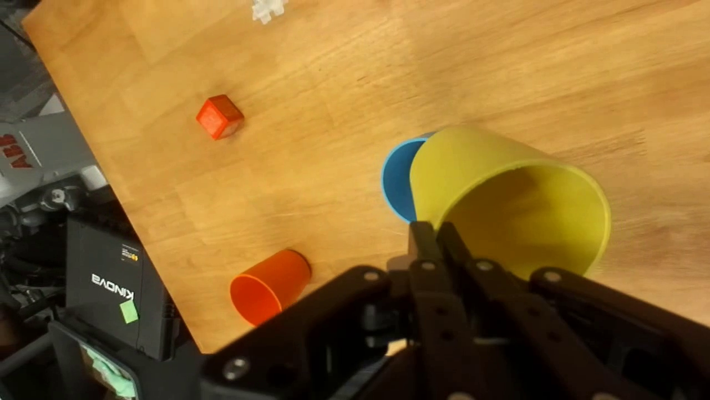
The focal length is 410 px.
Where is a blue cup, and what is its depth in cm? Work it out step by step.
Position in the image: (396, 183)
Endpoints: (395, 213), (409, 140)
Span in pixels = sqrt((409 - 395)^2 + (213 - 140)^2) = 74 px
Physical span ≈ 6.4 cm
Depth = focal length * physical span / span in pixels = 410 * 6.4 / 74 = 35.5 cm
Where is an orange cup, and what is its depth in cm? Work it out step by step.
Position in the image: (288, 272)
Endpoints: (235, 308), (308, 264)
Span in pixels = sqrt((308 - 235)^2 + (308 - 264)^2) = 85 px
Physical span ≈ 10.4 cm
Depth = focal length * physical span / span in pixels = 410 * 10.4 / 85 = 50.2 cm
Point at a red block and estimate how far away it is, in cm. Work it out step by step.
Position in the image: (220, 117)
Endpoints: (205, 129), (234, 104)
Span in pixels = sqrt((234 - 205)^2 + (129 - 104)^2) = 38 px
Physical span ≈ 4.5 cm
Depth = focal length * physical span / span in pixels = 410 * 4.5 / 38 = 48.6 cm
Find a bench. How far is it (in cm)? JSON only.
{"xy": [344, 73], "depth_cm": 40.9}
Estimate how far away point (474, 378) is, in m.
0.074
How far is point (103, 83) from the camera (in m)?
0.570
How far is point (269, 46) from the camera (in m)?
0.434
